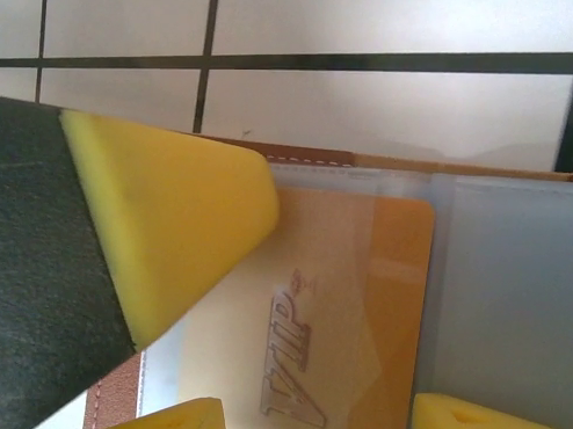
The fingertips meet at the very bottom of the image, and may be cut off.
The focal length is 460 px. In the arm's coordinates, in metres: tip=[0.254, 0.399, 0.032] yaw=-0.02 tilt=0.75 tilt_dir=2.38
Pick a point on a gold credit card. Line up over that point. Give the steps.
Gold credit card: at (327, 303)
Where the gripper would land: (350, 402)
Gap right in the picture ≈ -0.005 m
Gap up in the picture ≈ 0.023 m
Picture right, in the arm's axes = (cos(yaw), sin(yaw)) = (cos(-0.02), sin(-0.02)) = (1.000, -0.020)
Picture up, in the arm's axes = (-sin(yaw), cos(yaw)) = (0.020, 1.000)
Move = gap right × picture right + gap up × picture up = -0.005 × (1.000, -0.020) + 0.023 × (0.020, 1.000) = (-0.005, 0.023) m
Target = tip + move = (0.254, 0.399) + (-0.005, 0.023) = (0.249, 0.422) m
Length of the move = √((-0.005)² + 0.023²) = 0.024 m
Lined up before moving (within 0.02 m)? 0.024 ≥ 0.02, so no
